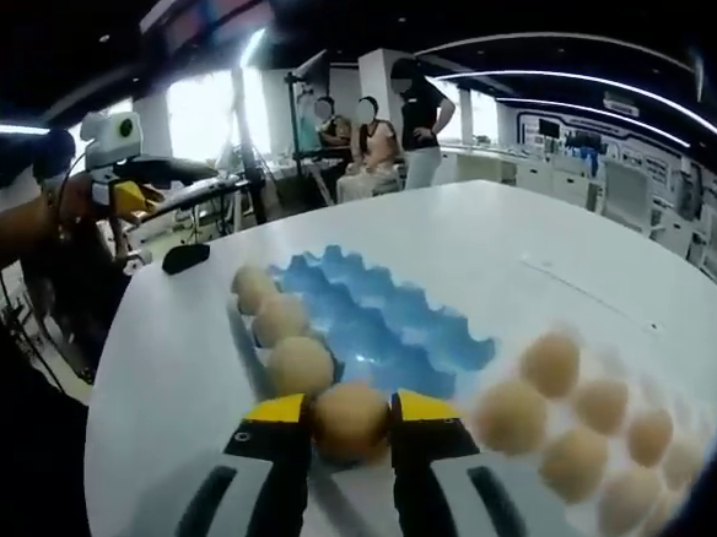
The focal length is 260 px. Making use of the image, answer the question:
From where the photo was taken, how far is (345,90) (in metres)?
4.104

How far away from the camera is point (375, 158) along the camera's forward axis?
85.05 inches

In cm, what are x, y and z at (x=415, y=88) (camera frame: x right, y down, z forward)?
(41.3, -127.8, 147.9)

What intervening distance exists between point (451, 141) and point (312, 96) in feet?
16.461

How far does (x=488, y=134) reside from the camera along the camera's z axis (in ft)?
18.137

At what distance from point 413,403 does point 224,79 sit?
485.2cm

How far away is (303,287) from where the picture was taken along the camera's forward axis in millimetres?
263

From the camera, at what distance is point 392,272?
323mm

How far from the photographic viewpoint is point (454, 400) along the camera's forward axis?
5.00 inches

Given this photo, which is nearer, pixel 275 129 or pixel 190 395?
pixel 190 395

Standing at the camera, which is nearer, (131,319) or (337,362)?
(337,362)

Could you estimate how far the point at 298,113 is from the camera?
1.533 m

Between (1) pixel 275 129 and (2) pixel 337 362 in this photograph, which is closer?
(2) pixel 337 362

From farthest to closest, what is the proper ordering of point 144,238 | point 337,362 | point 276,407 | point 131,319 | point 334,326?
1. point 144,238
2. point 131,319
3. point 334,326
4. point 337,362
5. point 276,407

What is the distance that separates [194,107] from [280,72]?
1.617m

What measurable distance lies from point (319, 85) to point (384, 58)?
114.58 inches

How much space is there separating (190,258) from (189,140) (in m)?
4.178

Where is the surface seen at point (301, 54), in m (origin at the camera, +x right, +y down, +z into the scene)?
(-0.949, -3.723, 3.243)

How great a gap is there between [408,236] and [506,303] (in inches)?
8.63

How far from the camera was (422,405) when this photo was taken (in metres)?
0.094

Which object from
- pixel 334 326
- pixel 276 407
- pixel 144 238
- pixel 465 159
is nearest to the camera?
pixel 276 407

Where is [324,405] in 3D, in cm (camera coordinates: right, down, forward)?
(-1.5, 6.1, 10.3)

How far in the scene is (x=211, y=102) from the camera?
305.5 centimetres
